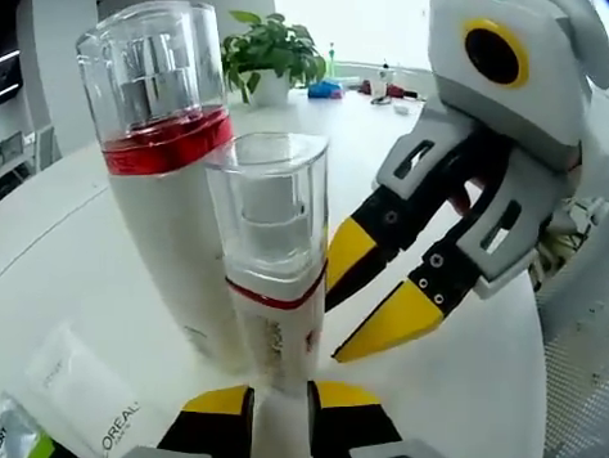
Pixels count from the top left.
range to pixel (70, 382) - 3.8 in
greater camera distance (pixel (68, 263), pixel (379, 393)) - Pixel (68, 263)
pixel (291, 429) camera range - 4.3 in
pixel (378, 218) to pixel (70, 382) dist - 7.7 in
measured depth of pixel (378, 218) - 4.7 in
